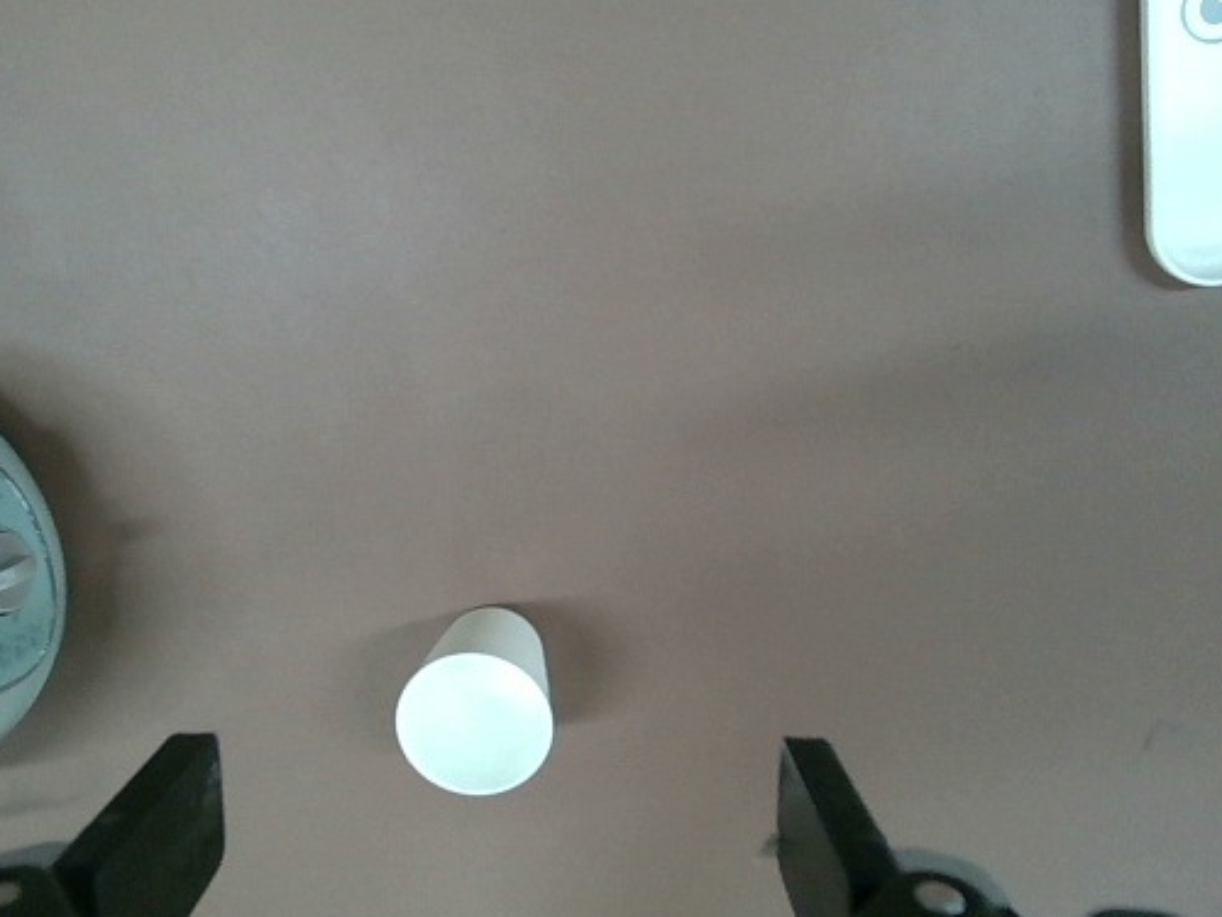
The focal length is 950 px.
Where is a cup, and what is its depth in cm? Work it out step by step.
Location: (477, 703)
Edges: (474, 610), (474, 795)
Size in pixels = 795 - 610 = 185 px
Actual size ≈ 9.7 cm
Depth = focal length · actual size / size in pixels = 950 · 9.7 / 185 = 49.8 cm
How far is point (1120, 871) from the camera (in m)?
0.556
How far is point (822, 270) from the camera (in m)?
0.489
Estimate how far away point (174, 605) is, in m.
0.545
